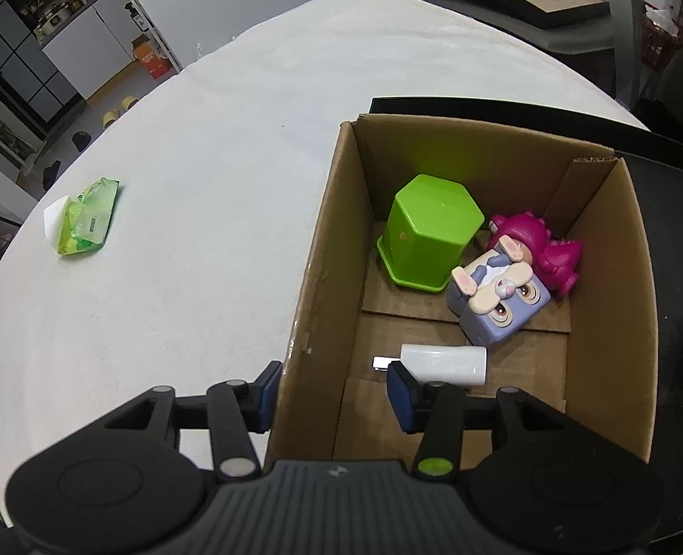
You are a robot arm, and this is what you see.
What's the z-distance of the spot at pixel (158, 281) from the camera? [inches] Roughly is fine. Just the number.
11
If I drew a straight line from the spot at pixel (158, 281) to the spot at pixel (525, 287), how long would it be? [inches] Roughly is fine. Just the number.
11
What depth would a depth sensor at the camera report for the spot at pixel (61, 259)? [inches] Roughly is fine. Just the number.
14
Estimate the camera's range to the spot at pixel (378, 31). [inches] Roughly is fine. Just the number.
14
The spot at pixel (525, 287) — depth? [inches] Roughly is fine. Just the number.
6
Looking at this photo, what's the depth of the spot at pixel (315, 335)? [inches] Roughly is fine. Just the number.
5
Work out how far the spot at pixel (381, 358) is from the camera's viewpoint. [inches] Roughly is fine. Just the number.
7
